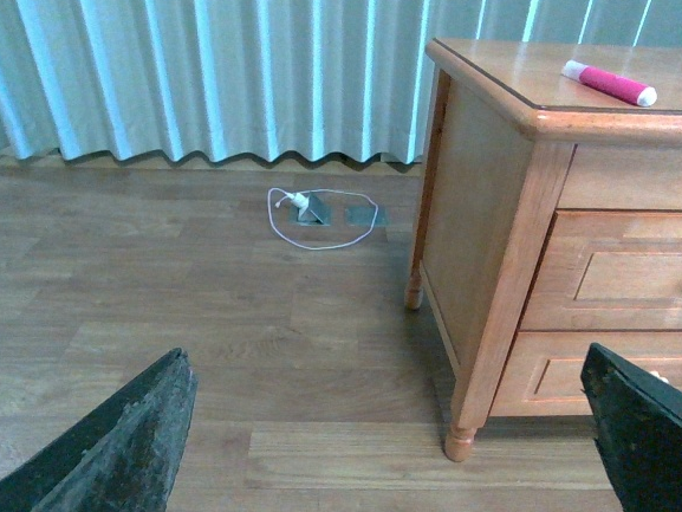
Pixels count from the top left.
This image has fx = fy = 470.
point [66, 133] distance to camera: 1.48 meters
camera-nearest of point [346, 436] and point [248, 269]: point [346, 436]
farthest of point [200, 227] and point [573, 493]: point [200, 227]
